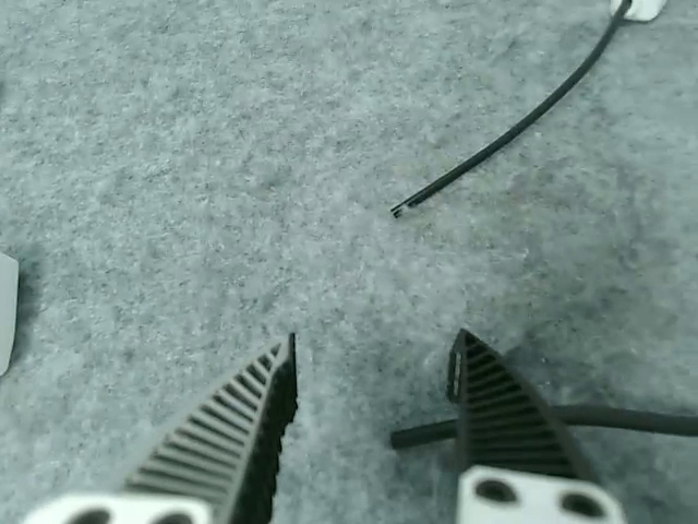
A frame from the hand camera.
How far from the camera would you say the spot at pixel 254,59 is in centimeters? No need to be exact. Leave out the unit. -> 24
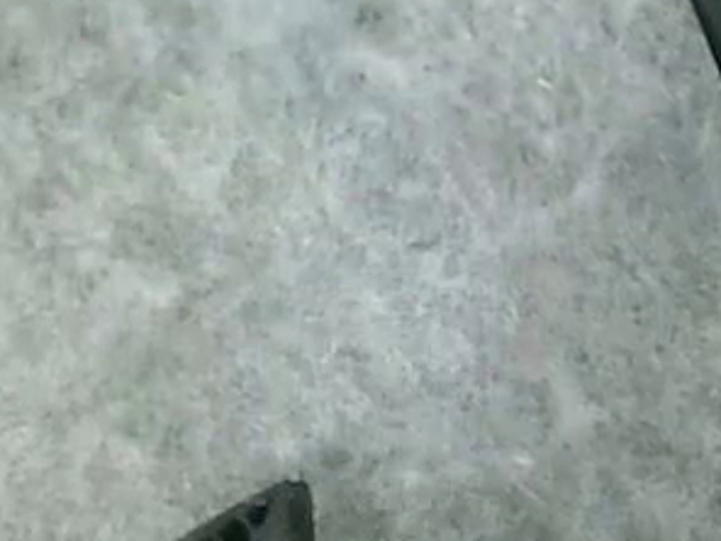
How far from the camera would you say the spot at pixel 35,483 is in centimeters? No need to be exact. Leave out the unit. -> 14
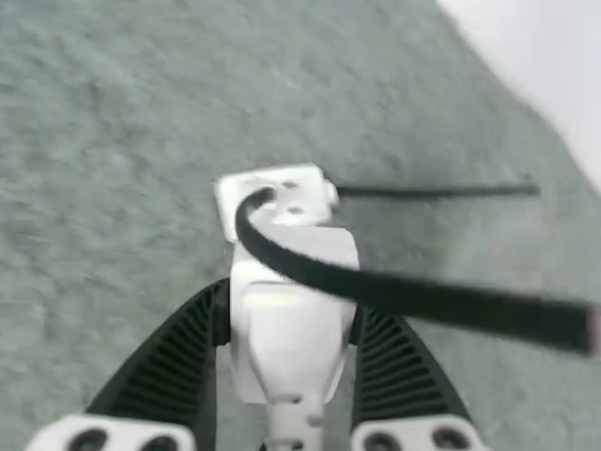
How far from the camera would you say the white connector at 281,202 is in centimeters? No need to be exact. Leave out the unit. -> 20
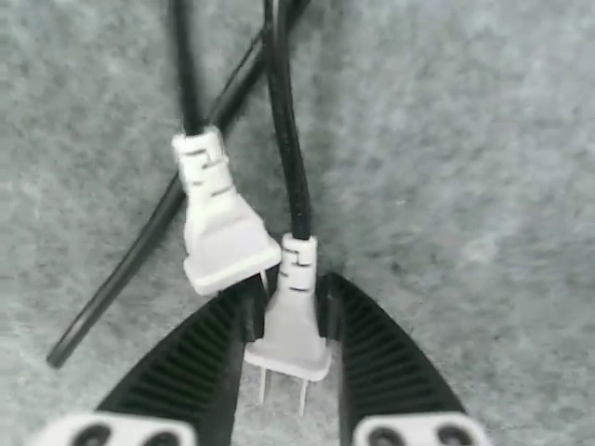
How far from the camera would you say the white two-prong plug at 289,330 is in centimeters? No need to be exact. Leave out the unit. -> 13
